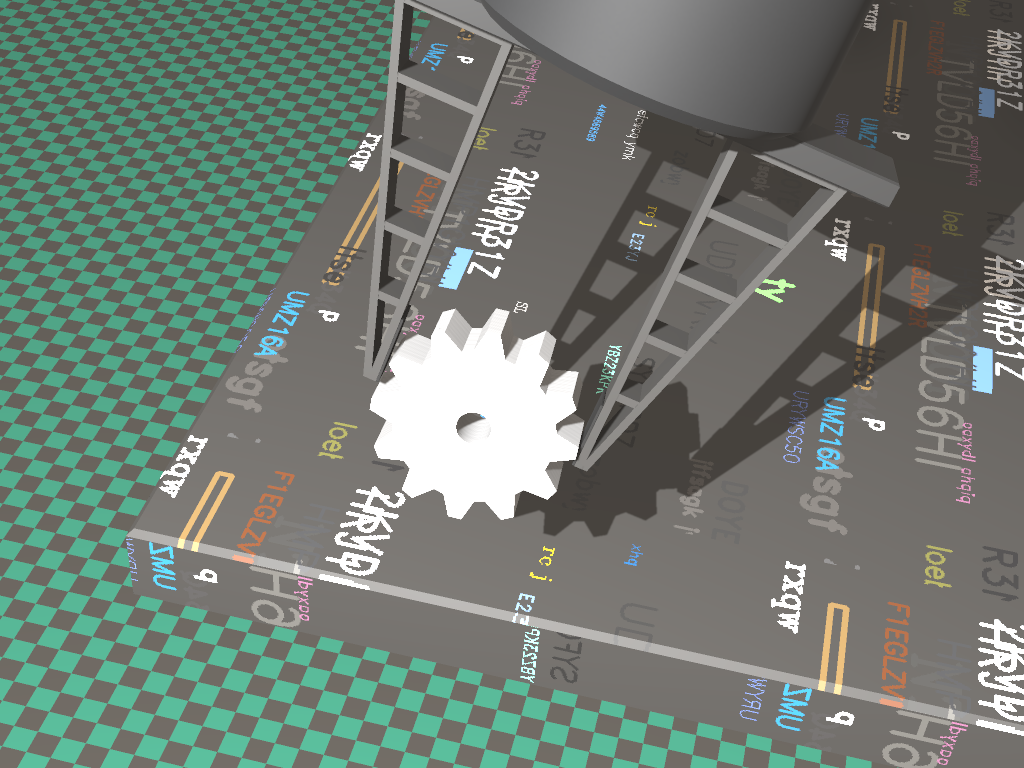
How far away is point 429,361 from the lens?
381 millimetres

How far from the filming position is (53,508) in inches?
70.82

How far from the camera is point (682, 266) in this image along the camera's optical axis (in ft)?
1.211

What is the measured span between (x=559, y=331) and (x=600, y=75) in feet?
0.859

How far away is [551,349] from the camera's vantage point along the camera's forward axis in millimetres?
384

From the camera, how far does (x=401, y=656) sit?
1.669m

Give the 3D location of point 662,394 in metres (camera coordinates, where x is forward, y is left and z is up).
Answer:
(0.549, -0.052, -0.004)

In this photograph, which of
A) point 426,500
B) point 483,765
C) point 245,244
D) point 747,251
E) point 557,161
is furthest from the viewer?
point 245,244

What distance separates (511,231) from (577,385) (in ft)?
0.776

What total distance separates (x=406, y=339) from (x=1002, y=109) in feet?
1.373

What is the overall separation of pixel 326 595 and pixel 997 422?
0.779 ft

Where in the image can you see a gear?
(491, 388)

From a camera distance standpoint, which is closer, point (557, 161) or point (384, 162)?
point (384, 162)

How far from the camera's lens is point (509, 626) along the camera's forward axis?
0.471 meters

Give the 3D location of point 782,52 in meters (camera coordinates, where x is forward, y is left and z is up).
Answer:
(0.314, -0.053, 0.065)

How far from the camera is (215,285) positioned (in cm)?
212.7

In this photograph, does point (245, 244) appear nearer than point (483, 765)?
No

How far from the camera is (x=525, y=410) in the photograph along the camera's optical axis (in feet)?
1.256
